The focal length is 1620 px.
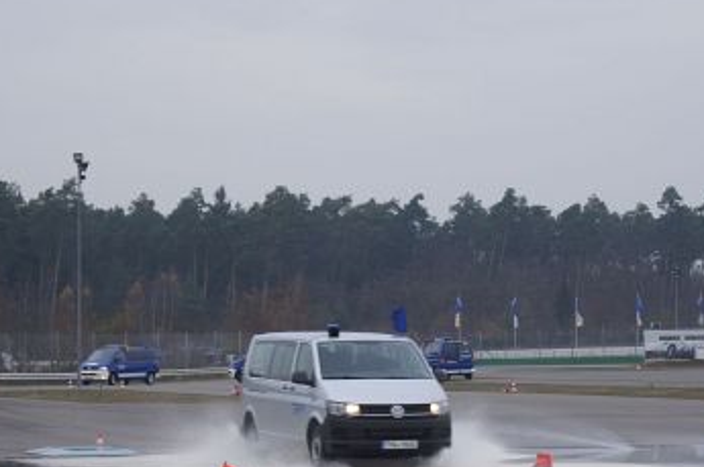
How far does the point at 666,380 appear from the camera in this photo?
61005 mm

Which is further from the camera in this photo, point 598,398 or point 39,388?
point 39,388

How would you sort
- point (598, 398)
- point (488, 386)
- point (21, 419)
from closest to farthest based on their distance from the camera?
point (21, 419), point (598, 398), point (488, 386)

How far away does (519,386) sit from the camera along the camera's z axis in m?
55.4

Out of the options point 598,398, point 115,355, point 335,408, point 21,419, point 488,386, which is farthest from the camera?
point 115,355

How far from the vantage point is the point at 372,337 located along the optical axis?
2383 cm

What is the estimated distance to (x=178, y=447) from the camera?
27.9 metres

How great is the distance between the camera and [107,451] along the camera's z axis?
1044 inches

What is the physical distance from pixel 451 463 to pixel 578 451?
2822 millimetres

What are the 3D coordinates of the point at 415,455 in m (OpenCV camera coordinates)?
(0.86, 3.03, 21.93)

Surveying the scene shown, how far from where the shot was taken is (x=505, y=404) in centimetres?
4235

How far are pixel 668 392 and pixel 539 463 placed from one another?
26191 millimetres

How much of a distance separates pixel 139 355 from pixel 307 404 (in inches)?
1812

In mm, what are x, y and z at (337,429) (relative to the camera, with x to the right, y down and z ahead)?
(-192, 2620, 21561)

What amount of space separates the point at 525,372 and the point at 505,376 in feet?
24.3

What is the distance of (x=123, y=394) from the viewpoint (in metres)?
52.6

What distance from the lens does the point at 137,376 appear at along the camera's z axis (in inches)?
2655

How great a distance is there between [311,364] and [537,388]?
31862 millimetres

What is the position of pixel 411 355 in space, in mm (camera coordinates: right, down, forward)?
(863, 1786, 23536)

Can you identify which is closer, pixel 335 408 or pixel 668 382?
pixel 335 408

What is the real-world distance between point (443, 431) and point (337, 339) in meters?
2.31

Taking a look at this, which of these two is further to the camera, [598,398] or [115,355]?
[115,355]

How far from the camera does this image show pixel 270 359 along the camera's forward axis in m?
24.5
